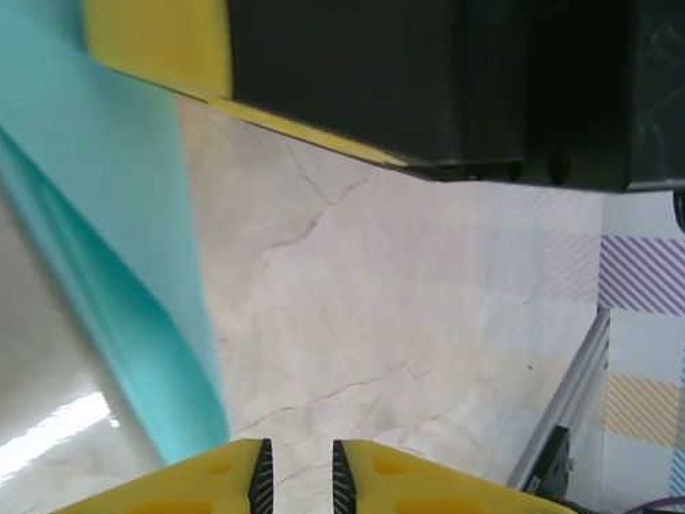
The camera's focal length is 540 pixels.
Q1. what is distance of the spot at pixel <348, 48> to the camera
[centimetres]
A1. 7.6

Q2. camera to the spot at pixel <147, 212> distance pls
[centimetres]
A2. 11.6

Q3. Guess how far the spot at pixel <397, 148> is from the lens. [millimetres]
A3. 79

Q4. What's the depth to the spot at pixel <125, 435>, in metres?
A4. 0.116

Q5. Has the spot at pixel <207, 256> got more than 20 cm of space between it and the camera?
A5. No

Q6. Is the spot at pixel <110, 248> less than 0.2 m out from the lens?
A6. Yes

